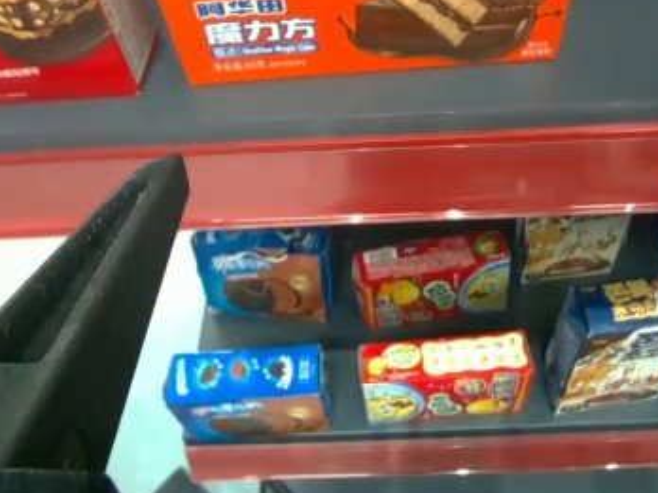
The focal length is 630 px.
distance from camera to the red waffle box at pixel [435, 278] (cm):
57.9
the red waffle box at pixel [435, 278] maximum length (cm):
14.3
